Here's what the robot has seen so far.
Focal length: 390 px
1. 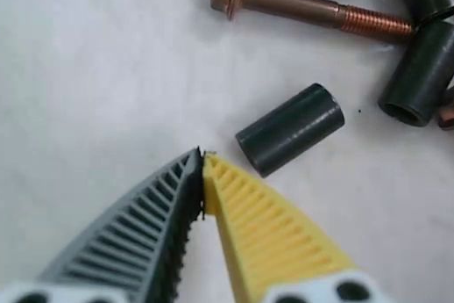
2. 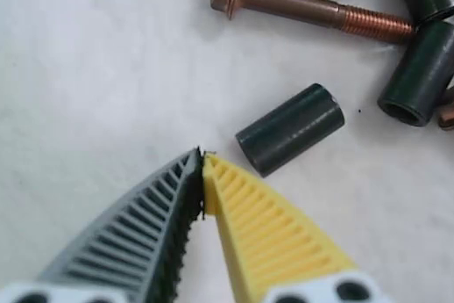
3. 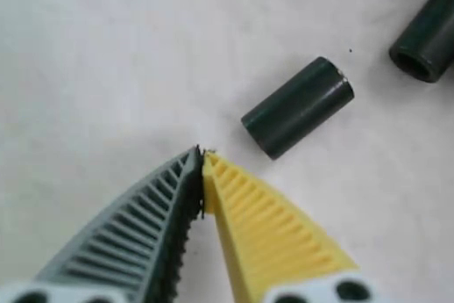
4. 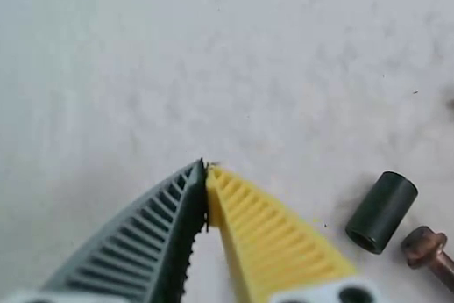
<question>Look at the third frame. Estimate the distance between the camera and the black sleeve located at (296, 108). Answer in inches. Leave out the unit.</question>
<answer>5</answer>
